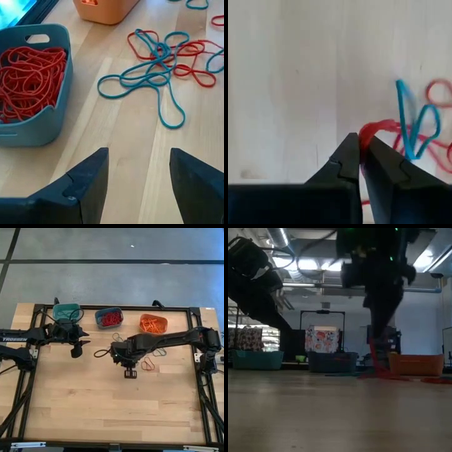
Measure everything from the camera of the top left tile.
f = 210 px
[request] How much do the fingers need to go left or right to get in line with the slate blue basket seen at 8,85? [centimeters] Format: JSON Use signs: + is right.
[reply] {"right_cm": -14.7}
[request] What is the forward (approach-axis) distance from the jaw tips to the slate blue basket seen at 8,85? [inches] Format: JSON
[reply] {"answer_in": 6.3}
